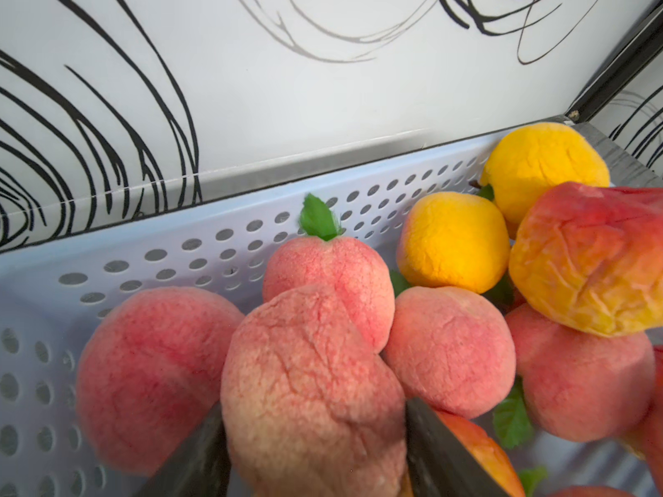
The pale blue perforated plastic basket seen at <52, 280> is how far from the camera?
Somewhere near 96 millimetres.
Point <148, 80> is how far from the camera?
Somewhere near 168 millimetres.
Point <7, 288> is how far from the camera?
Somewhere near 88 millimetres.
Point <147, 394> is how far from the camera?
Somewhere near 91 millimetres.
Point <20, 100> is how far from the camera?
Somewhere near 143 millimetres.
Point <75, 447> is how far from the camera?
Somewhere near 106 millimetres.
